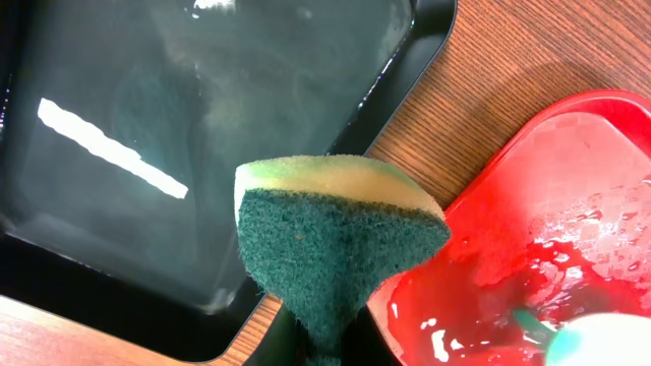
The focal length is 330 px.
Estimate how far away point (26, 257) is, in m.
0.215
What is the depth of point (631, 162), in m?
0.206
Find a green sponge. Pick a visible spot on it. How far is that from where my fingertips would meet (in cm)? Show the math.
Where the fingertips would meet: pixel (323, 300), depth ≈ 9.5 cm
Green sponge: pixel (340, 222), depth ≈ 6.5 cm
Ahead = object depth - fingertip depth = 6.5 - 9.5 = -3.0 cm
Right of the fingertips ≈ 0.4 cm
Down from the fingertips ≈ -2.6 cm
Distance = sqrt(ahead^2 + right^2 + down^2) = sqrt((-3.0)^2 + 0.4^2 + (-2.6)^2) = 4.0 cm
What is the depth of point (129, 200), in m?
0.212
